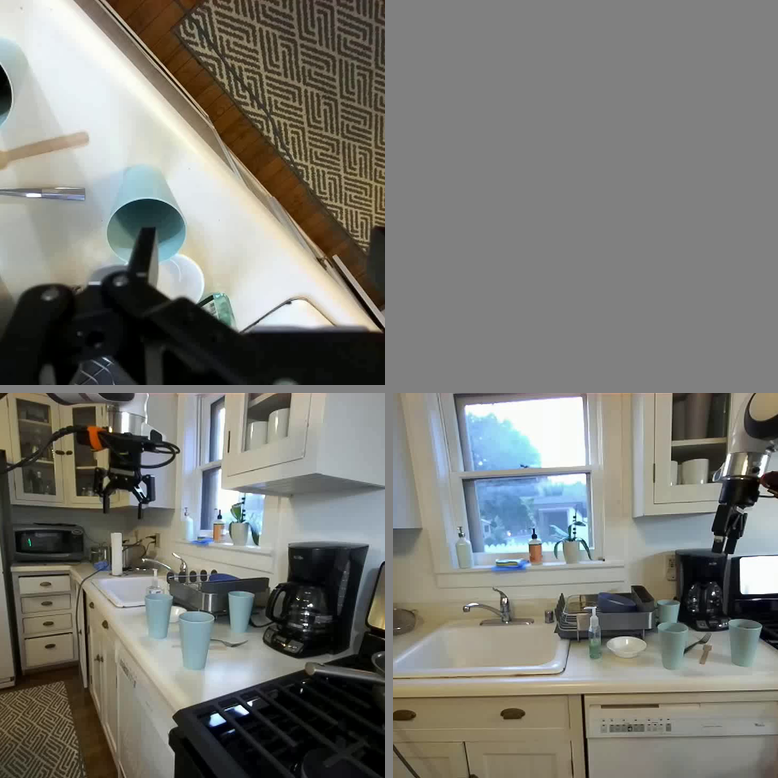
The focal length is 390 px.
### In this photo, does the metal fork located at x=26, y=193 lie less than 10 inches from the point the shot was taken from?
no

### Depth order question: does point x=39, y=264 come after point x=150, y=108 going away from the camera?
yes

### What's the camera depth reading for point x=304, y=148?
67.9 inches

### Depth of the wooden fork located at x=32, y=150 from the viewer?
19.6 inches

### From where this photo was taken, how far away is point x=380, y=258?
5.9 inches

